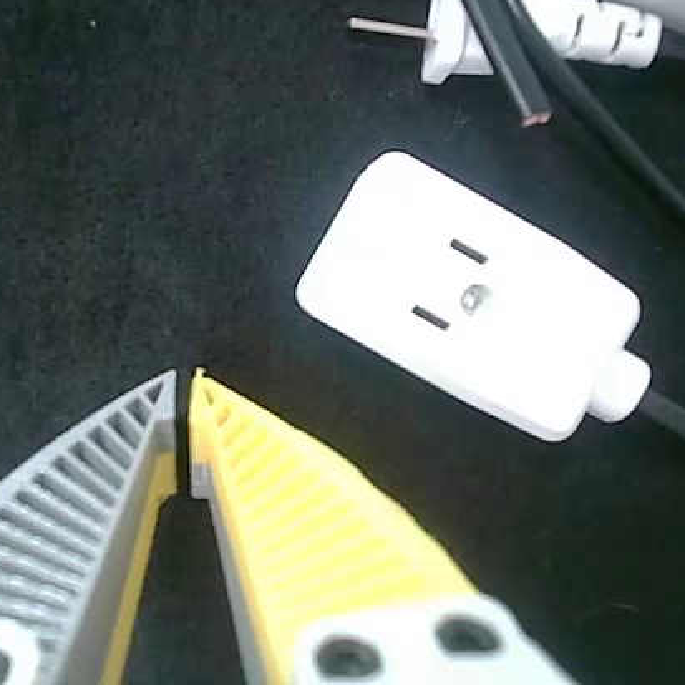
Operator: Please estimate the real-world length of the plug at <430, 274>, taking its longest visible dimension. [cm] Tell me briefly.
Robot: Best guess, 5.4 cm.
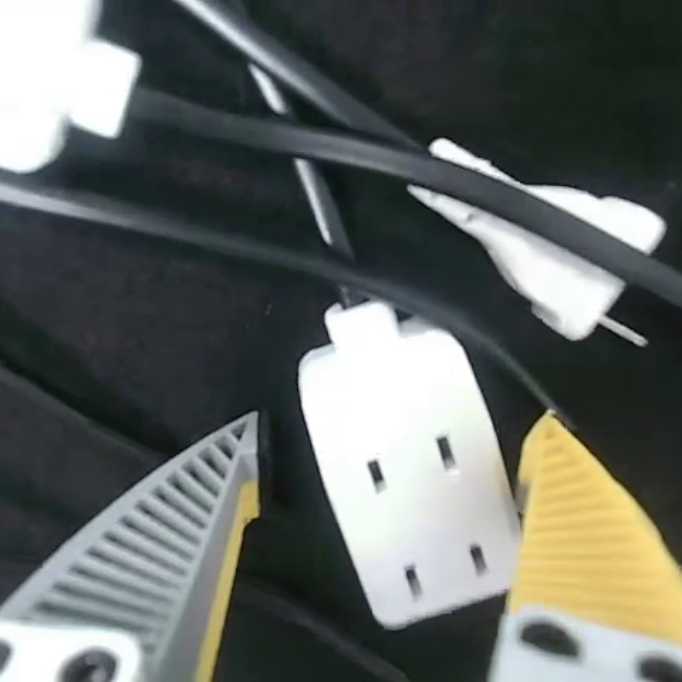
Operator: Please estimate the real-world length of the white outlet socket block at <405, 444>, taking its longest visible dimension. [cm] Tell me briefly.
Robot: Best guess, 5.6 cm.
